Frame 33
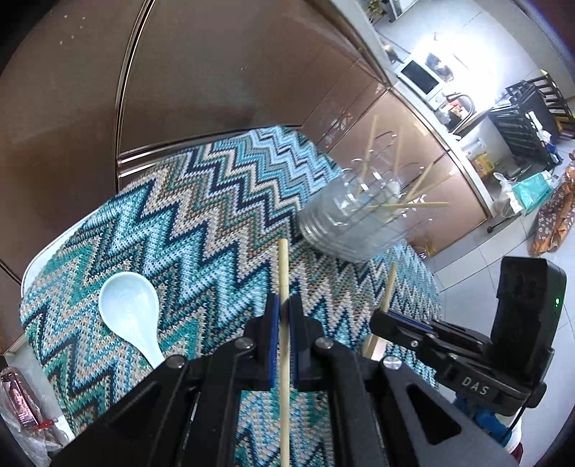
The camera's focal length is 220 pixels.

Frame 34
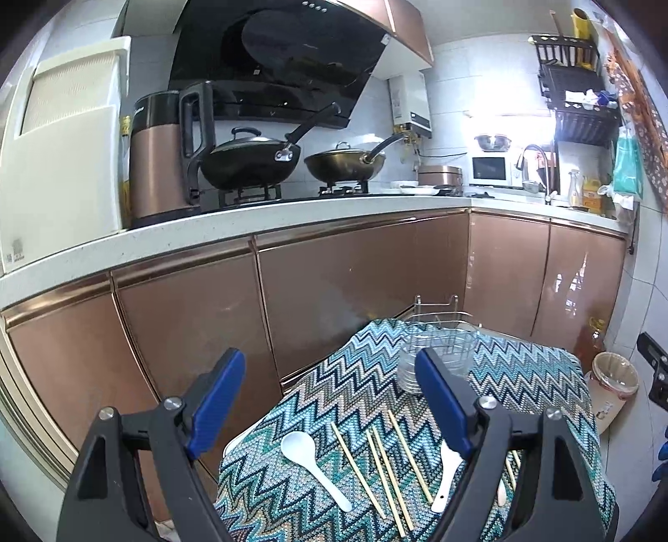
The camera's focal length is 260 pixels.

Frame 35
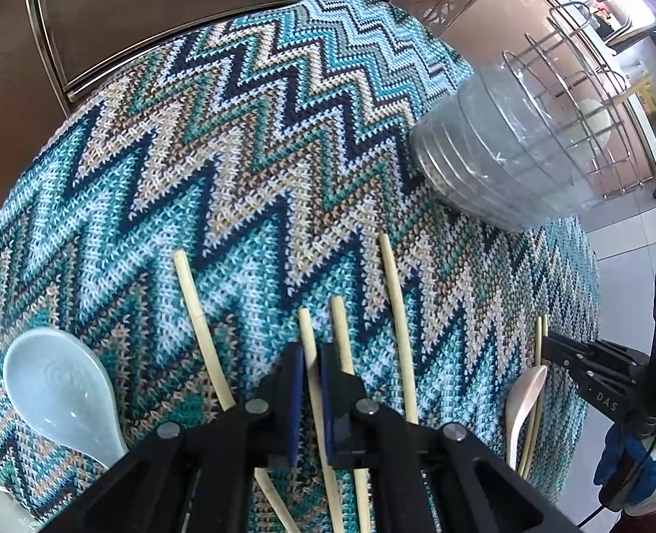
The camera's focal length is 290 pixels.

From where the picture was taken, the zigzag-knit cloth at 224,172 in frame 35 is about 12.3 cm away.
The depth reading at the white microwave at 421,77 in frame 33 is 101.2 cm.
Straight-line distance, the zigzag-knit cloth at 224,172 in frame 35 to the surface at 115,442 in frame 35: 13.0 cm.
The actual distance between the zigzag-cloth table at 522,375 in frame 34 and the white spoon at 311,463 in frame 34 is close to 45.3 cm.
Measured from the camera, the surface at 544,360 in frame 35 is 19.6 cm away.
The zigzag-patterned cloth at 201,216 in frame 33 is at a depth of 22.6 cm.
